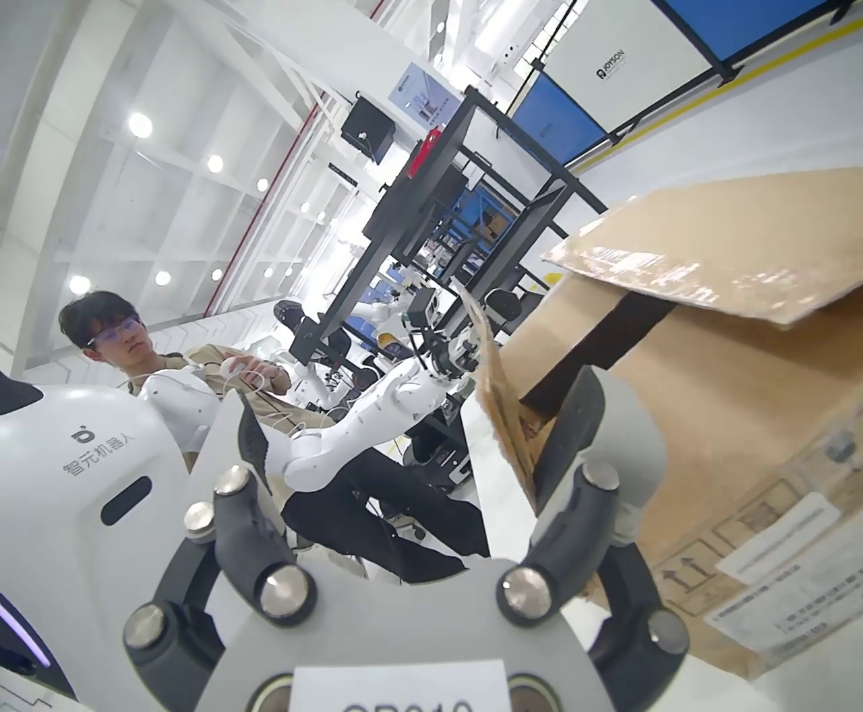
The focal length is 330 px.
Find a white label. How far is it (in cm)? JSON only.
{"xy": [445, 686], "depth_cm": 4.7}
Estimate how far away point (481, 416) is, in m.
0.707
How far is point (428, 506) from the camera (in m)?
1.012
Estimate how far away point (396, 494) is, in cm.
102.2
